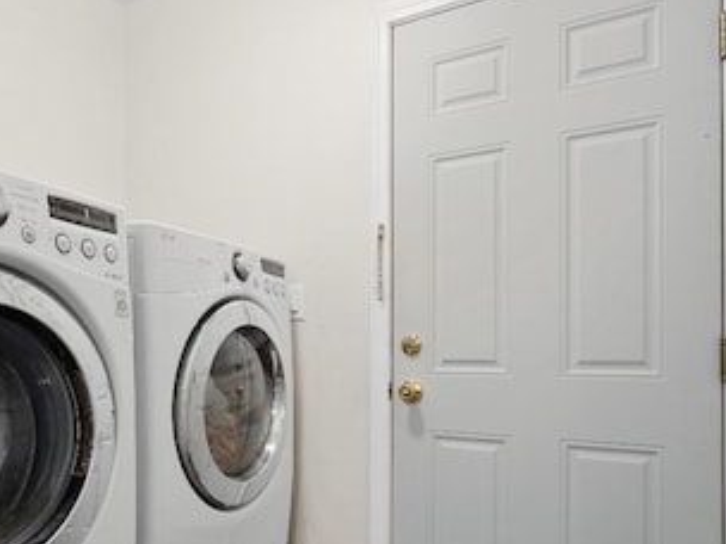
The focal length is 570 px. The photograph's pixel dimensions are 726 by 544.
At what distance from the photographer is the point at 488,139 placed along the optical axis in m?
1.66

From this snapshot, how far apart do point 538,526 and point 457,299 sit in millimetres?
623

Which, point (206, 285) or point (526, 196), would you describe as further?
point (526, 196)

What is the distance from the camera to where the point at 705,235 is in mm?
1453

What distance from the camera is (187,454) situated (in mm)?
1160

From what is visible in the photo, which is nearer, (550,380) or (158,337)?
(158,337)

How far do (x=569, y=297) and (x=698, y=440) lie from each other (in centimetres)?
42

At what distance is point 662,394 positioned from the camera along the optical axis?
4.72 ft

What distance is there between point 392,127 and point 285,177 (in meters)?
0.37

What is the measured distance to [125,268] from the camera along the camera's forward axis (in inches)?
40.4

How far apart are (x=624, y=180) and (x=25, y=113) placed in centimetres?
176

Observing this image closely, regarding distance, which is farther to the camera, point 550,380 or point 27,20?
point 27,20

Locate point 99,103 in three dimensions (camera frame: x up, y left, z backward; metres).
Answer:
(0.62, 1.00, -2.08)

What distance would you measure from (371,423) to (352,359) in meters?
0.20

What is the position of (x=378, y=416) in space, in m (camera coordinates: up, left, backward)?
(-0.43, -0.03, -1.66)

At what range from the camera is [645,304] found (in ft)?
4.86

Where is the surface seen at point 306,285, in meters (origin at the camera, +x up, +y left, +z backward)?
(-0.05, 0.20, -1.81)

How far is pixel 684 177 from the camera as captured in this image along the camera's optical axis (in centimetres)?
148

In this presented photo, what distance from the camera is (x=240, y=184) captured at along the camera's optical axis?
195 cm

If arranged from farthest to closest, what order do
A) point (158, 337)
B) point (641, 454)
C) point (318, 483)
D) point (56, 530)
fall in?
point (318, 483) > point (641, 454) > point (158, 337) > point (56, 530)

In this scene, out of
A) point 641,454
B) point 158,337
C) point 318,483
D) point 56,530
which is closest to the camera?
point 56,530

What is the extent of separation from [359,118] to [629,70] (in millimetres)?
688

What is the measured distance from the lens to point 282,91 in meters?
1.94
